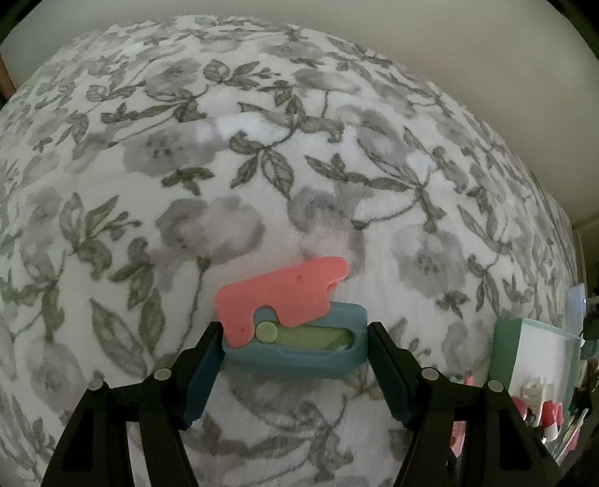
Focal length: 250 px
Looking at this photo, what's the depth of the floral blanket @ (215, 148) (cm)? A rough figure will do. Answer in JSON.
=> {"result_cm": 15}
Looking at this photo, what's the depth of the spot at (314, 353) (cm)? A rough figure will do. Answer in JSON.
=> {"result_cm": 10}
Looking at this photo, what's the depth of the spot at (471, 155) (cm)? A rough figure will do. Answer in JSON.
=> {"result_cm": 22}
